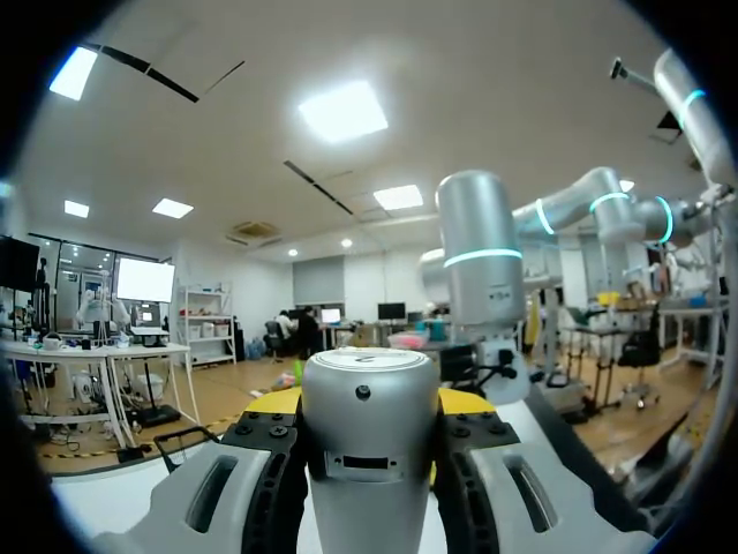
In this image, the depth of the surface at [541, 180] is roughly 259 cm.
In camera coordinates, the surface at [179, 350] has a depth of 142 cm.
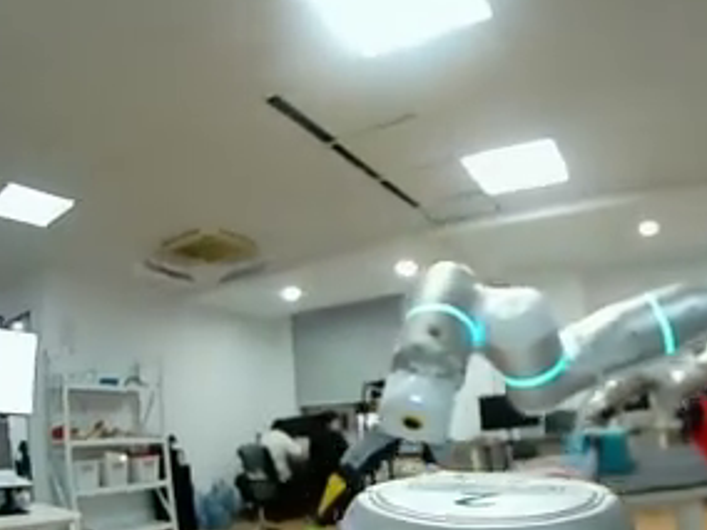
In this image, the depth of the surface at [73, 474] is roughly 381 cm.
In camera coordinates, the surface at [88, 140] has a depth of 279 cm.
